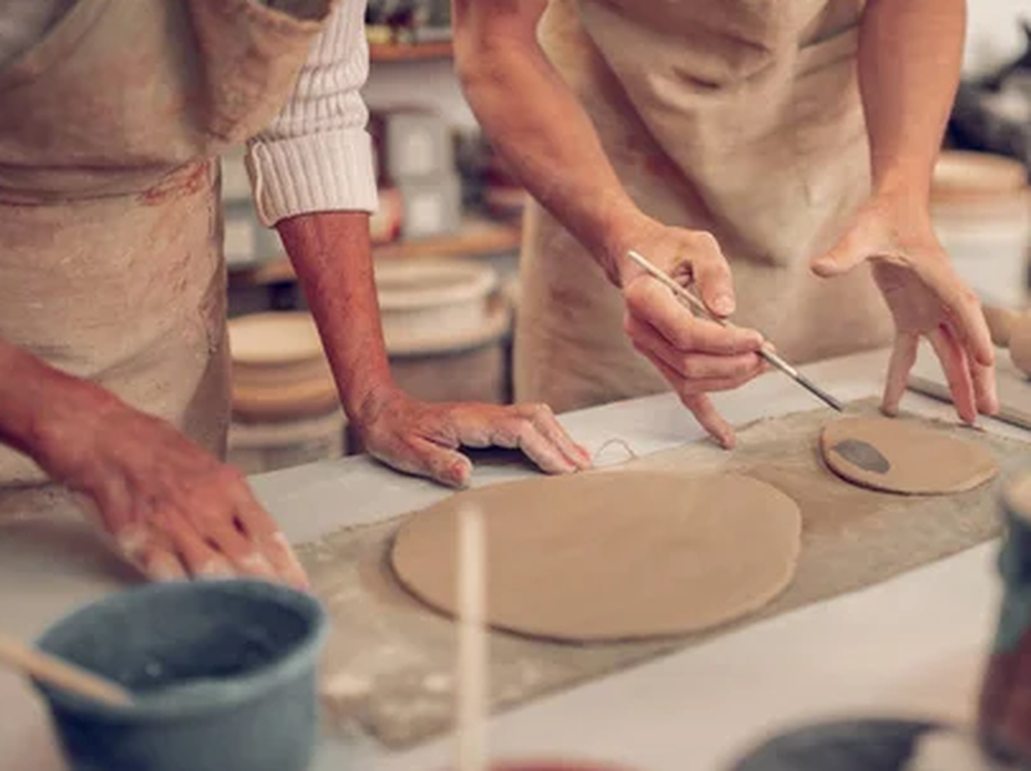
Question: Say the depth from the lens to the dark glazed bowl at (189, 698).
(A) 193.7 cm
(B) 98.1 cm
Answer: B

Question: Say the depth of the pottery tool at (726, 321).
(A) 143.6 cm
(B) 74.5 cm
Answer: A

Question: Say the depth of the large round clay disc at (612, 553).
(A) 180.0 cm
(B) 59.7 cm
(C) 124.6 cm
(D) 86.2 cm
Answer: C

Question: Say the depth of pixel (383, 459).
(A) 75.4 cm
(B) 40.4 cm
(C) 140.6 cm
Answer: C

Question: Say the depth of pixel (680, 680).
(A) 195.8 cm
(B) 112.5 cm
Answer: B

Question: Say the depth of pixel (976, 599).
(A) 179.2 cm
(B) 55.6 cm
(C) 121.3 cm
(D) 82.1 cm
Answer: C

